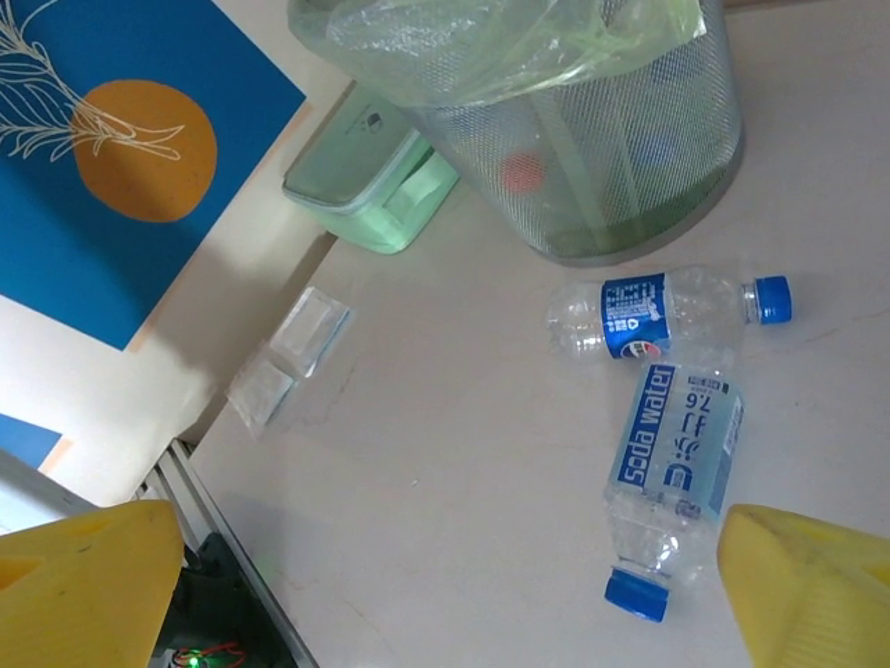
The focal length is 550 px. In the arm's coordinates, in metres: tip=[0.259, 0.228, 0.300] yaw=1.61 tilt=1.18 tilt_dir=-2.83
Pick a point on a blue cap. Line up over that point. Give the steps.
Blue cap: at (632, 592)
Going straight down, the gripper lands at: (751, 666)
Gap right in the picture ~ -0.043 m
Gap up in the picture ~ 0.034 m
Picture right, in the arm's axes = (cos(yaw), sin(yaw)) = (cos(1.61), sin(1.61)) = (-0.039, 0.999)
Picture up, in the arm's axes = (-sin(yaw), cos(yaw)) = (-0.999, -0.039)
Move = gap right * picture right + gap up * picture up = -0.043 * (-0.039, 0.999) + 0.034 * (-0.999, -0.039) = (-0.032, -0.044) m
Target = tip + move = (0.259, 0.228) + (-0.032, -0.044) = (0.227, 0.184) m
Length of the move = sqrt((-0.032)**2 + (-0.044)**2) = 0.054 m
Lined up before moving (within 0.02 m)? 0.054 >= 0.02, so no
